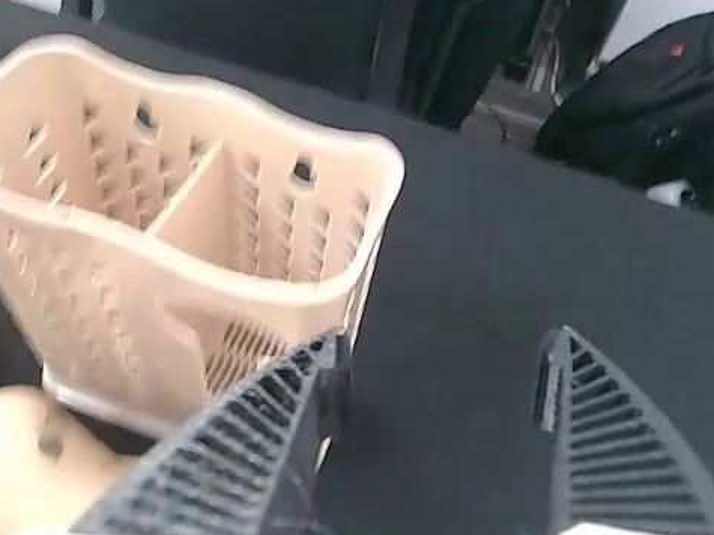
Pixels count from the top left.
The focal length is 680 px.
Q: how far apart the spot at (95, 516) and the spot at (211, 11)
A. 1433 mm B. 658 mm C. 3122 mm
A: B
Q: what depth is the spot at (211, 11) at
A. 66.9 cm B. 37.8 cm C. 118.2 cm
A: A
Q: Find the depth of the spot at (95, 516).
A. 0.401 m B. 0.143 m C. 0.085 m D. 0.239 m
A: C
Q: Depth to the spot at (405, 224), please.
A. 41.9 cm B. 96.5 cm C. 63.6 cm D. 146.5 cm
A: A
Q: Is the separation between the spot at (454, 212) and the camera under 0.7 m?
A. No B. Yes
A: B
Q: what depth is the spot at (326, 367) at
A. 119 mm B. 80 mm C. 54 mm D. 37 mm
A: A
